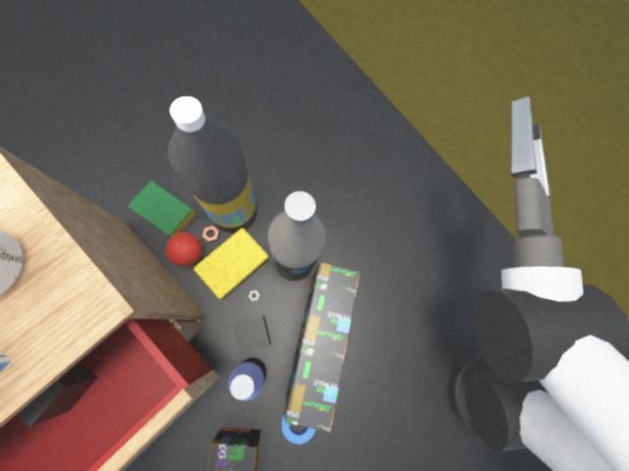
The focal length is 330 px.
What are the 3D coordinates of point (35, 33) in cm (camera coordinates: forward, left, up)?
(69.2, 59.1, 42.8)

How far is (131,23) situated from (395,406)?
0.949 m

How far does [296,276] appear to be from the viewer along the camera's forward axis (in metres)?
0.535

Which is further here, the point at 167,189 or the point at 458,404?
the point at 167,189

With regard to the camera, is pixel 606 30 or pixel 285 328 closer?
pixel 285 328

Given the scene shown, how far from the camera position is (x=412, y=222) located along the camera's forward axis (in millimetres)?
651

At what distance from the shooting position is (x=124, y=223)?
59.9 cm

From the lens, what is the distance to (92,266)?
30.5cm

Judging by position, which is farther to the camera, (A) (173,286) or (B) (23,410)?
(A) (173,286)

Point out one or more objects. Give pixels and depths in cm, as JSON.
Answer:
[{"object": "bottle", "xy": [248, 379], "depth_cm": 43.3}, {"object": "sponge", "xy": [161, 209], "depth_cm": 58.8}, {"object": "box", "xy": [321, 347], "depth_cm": 43.0}]

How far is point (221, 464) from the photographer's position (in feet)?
1.480

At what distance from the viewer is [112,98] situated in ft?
2.191

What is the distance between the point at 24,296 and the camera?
11.58 inches

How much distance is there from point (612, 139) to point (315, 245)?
6.924 ft

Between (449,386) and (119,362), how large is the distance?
0.514m

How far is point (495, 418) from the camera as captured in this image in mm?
457

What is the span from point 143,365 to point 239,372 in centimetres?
12.2

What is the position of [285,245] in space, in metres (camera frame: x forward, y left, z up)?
(0.398, 0.035, -0.013)
